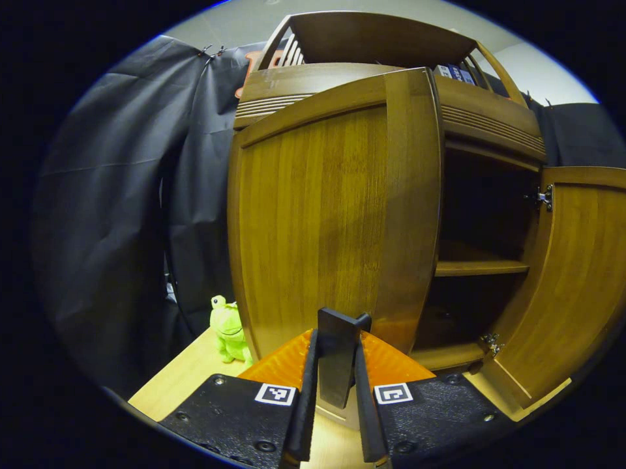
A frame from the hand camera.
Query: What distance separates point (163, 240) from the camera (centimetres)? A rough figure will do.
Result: 21 cm
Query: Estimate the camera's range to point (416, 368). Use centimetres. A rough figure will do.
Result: 7 cm
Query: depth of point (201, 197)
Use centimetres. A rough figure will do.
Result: 24 cm
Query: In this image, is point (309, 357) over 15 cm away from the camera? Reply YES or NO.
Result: NO
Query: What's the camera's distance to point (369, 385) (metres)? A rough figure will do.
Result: 0.06 m
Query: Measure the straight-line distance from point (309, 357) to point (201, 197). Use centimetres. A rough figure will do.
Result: 24 cm
